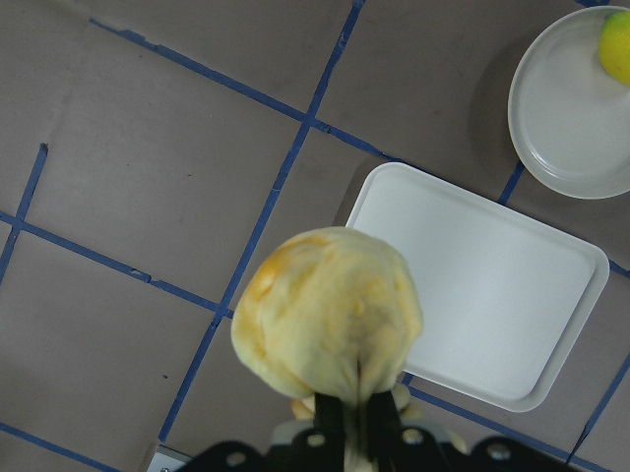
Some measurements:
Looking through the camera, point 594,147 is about 51 centimeters away.
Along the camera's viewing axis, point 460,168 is 51 centimeters out.
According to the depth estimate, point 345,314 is 15 centimeters from the camera.
